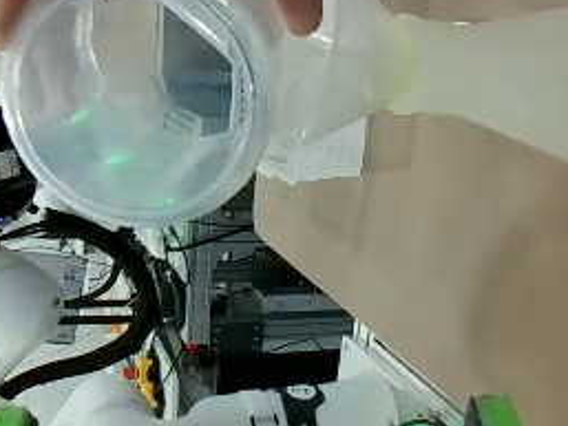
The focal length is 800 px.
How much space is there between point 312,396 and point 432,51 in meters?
0.655

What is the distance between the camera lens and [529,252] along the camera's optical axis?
0.539m

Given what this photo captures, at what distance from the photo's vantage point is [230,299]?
227.4cm

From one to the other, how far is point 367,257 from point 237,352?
4.472 ft

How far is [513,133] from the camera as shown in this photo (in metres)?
0.402

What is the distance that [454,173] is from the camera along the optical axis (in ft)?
2.064

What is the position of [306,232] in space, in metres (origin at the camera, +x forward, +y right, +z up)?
(0.910, 0.026, -0.023)

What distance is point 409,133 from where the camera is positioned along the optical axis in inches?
27.36

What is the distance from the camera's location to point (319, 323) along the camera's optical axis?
2.124m

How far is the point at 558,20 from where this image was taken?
0.394m

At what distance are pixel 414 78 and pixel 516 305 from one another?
25.3 centimetres

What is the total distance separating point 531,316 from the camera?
1.757 ft

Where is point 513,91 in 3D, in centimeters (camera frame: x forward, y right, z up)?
(37.7, 11.3, 5.9)

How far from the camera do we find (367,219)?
2.529 feet

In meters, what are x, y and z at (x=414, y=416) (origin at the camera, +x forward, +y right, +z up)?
(0.932, 0.159, -0.244)
